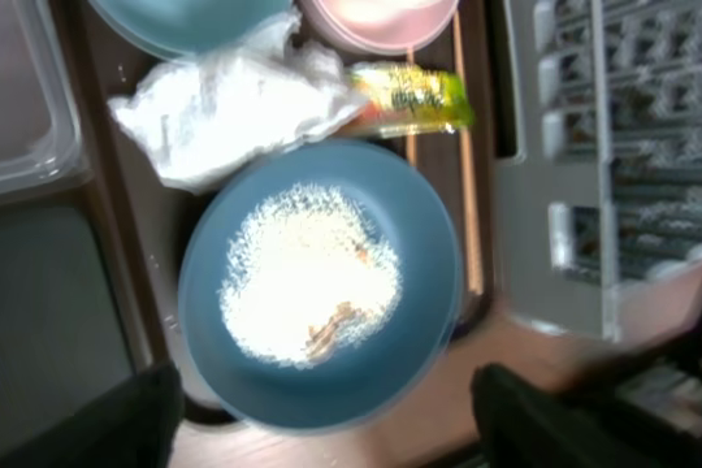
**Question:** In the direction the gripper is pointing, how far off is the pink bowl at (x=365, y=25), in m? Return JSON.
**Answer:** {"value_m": 0.236}

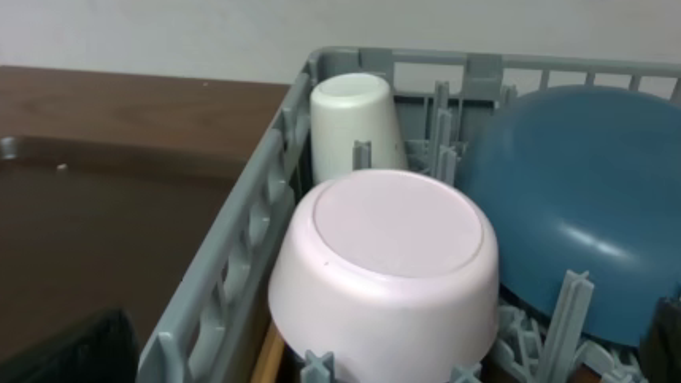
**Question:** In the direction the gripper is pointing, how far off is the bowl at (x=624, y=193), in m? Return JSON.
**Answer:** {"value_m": 0.164}

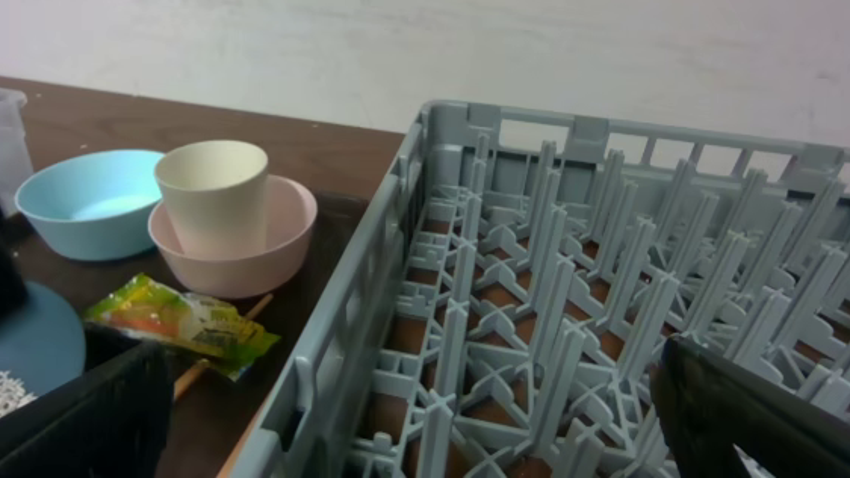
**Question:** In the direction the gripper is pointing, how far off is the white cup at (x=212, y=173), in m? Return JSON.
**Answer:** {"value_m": 0.263}

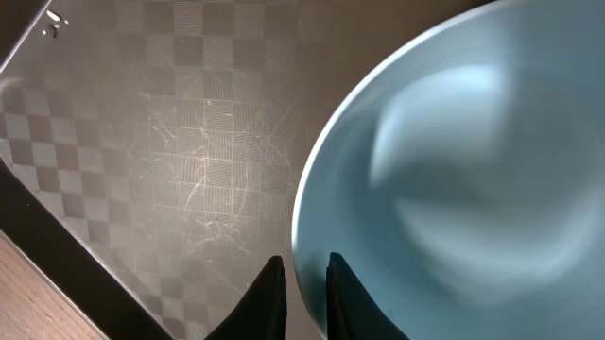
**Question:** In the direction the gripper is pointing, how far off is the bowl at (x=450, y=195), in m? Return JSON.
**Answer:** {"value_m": 0.031}

